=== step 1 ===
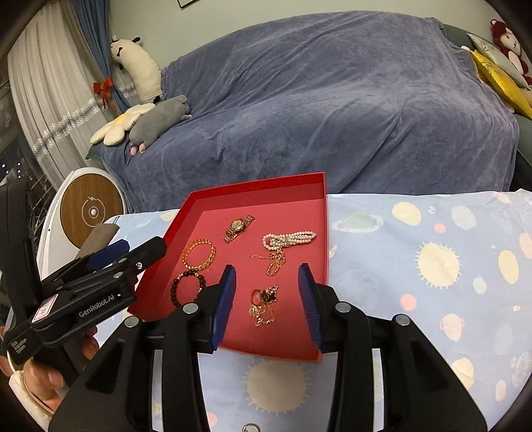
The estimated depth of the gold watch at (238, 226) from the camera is 310 millimetres.
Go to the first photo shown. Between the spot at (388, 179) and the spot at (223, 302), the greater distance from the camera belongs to the spot at (388, 179).
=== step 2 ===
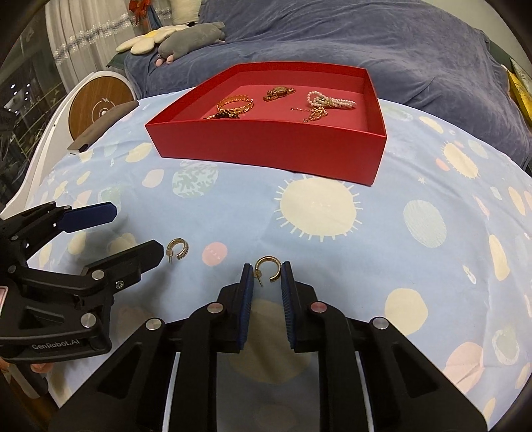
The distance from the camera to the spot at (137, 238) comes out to 155 millimetres.
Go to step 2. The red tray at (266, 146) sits 164 millimetres from the camera.
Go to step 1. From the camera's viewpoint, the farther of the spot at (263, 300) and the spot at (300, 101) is the spot at (300, 101).
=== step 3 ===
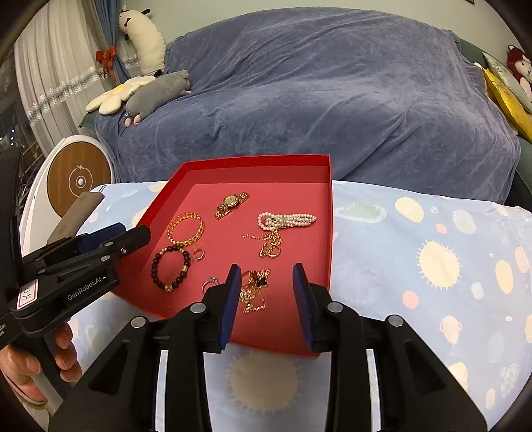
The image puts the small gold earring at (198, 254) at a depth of 248 millimetres.
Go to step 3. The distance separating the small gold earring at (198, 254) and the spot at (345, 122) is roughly 592 millimetres.
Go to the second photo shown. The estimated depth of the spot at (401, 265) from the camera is 117 millimetres.
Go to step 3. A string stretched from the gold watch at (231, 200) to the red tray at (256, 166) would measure 64 millimetres.
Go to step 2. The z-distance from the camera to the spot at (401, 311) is 99 millimetres.
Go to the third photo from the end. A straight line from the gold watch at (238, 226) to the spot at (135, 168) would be 988 millimetres long.
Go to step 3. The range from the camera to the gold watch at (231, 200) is 286 millimetres.
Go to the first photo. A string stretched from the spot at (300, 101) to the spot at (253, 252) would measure 681 millimetres.
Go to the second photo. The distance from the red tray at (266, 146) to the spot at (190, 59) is 1001 millimetres.
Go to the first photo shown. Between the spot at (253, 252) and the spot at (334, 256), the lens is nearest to the spot at (334, 256).
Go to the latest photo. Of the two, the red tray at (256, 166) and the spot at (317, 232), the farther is the red tray at (256, 166).
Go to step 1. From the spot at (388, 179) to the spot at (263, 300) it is 627 millimetres.
